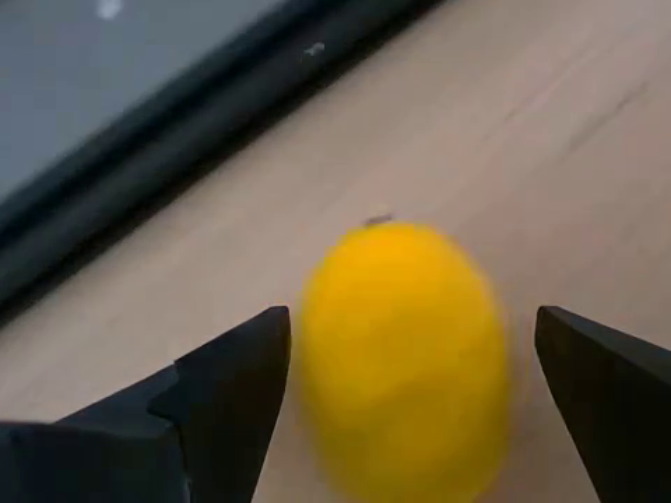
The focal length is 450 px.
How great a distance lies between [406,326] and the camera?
0.112 m

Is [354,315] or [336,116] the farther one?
[336,116]

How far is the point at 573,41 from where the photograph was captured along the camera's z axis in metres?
0.142

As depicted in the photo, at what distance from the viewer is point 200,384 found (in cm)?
6.9

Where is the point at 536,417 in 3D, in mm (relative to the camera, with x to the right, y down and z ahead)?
(56, 46, 122)

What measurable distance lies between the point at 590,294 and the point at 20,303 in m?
0.167

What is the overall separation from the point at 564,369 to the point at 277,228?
0.087 meters

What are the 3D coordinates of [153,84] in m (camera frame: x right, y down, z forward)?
(-0.058, -0.053, 0.149)

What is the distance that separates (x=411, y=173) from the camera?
13.9 centimetres

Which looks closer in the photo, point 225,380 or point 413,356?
point 225,380

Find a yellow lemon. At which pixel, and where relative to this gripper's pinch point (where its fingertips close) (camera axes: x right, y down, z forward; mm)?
[403, 355], offset (-2, 6, 2)

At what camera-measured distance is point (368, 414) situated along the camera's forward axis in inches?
4.33

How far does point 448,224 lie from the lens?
0.135 m

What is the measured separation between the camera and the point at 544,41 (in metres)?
0.143

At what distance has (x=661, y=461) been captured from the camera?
0.213 feet

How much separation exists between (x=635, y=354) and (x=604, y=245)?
2.51 inches

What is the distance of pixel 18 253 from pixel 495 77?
0.488ft
